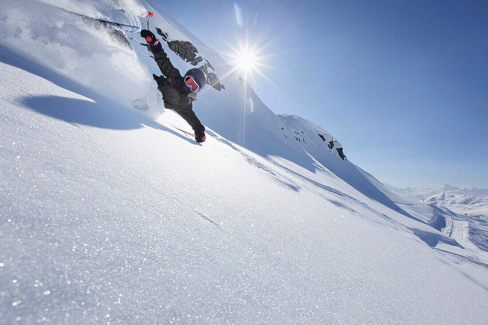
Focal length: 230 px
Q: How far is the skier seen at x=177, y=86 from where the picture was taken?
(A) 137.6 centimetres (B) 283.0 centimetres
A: (B) 283.0 centimetres
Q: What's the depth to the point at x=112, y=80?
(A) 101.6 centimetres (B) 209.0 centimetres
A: (B) 209.0 centimetres
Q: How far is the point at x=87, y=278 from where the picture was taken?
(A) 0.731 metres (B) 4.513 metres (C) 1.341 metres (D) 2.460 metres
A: (A) 0.731 metres
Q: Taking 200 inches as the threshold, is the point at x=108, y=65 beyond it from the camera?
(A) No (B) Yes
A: (A) No
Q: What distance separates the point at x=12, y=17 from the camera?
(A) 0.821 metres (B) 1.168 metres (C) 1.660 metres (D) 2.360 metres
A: (C) 1.660 metres
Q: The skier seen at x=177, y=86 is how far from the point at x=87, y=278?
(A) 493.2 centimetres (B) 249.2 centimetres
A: (B) 249.2 centimetres
